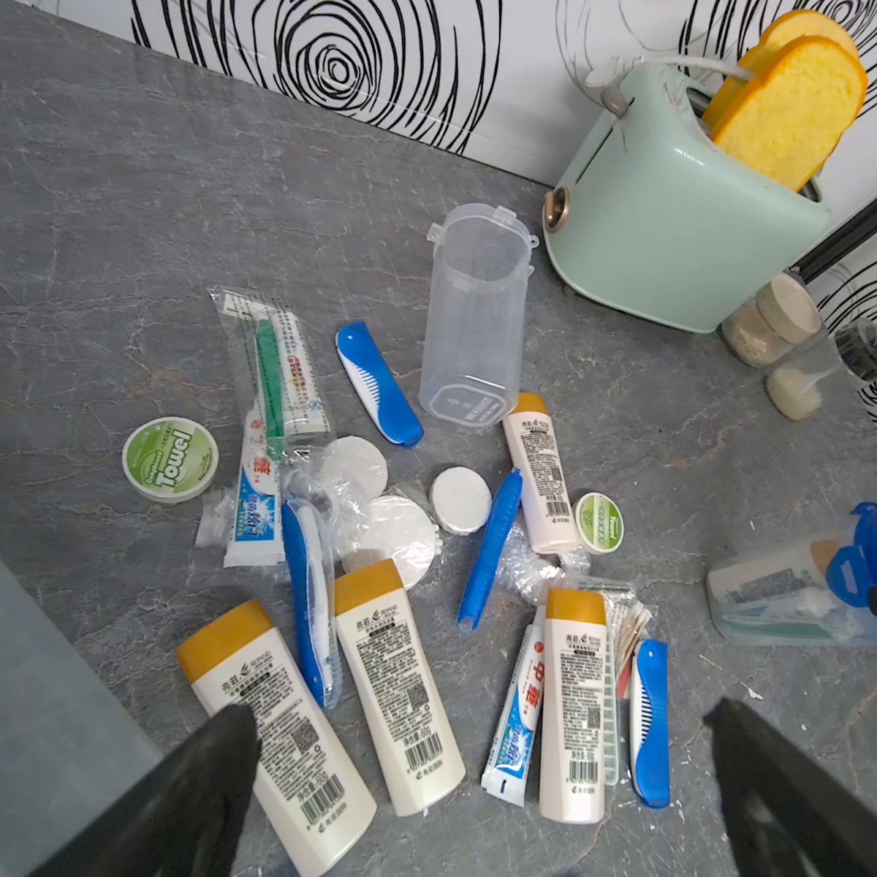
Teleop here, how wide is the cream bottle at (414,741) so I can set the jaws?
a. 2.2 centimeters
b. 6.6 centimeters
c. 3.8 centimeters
c

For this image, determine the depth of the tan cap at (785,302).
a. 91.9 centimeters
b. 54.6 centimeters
b

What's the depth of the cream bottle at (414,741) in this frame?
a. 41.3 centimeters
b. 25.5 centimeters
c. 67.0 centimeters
b

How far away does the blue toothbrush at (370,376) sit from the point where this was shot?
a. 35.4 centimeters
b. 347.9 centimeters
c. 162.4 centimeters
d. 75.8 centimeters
a

